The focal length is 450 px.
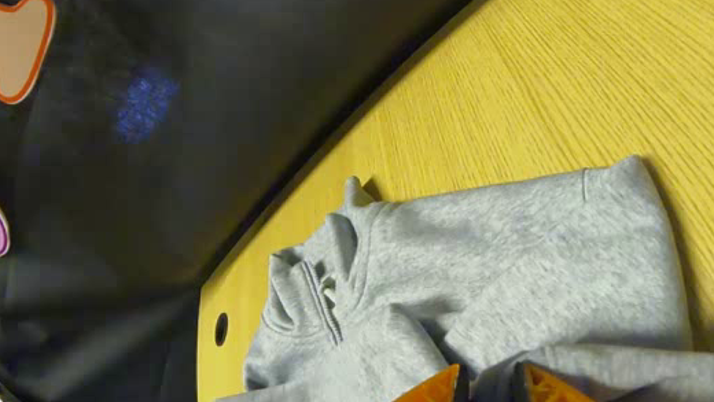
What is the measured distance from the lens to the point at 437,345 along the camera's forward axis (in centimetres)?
22.0

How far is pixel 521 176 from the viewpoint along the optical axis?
0.843 feet

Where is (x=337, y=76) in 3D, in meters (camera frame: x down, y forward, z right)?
(-0.131, 0.398, -0.023)

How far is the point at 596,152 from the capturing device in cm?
21.5

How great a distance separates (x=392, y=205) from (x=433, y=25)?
0.21m

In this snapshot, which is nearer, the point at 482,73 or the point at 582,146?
the point at 582,146

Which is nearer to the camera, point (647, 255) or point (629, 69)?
point (647, 255)

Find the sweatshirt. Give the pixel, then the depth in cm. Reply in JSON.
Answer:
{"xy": [507, 261], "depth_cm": 22.1}

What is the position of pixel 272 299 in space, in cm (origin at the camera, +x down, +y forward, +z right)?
(9.9, 38.6, -8.0)

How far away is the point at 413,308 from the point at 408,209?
0.08 metres

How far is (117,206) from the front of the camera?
19.00 inches

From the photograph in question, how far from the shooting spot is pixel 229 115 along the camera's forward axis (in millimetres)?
415

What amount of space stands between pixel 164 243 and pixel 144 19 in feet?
1.10

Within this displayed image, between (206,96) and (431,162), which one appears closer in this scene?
(431,162)

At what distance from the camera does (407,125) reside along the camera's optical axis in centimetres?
38.5

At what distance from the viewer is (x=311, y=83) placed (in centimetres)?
39.7

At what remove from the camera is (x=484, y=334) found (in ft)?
0.65

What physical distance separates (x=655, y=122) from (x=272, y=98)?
328 millimetres
